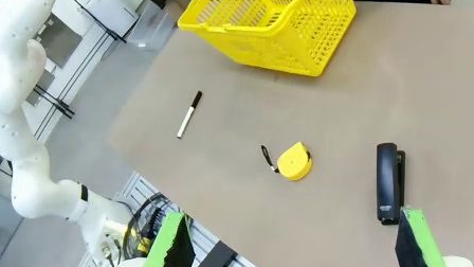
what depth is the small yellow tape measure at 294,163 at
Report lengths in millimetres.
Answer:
The camera is separated from the small yellow tape measure at 294,163 by 668 mm.
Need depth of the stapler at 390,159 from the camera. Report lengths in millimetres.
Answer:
The stapler at 390,159 is at a depth of 538 mm.
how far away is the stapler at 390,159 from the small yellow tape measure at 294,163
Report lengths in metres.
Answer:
The actual distance between the small yellow tape measure at 294,163 and the stapler at 390,159 is close to 0.191 m.
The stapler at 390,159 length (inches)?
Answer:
A ruler laid along the stapler at 390,159 would read about 4.6 in.
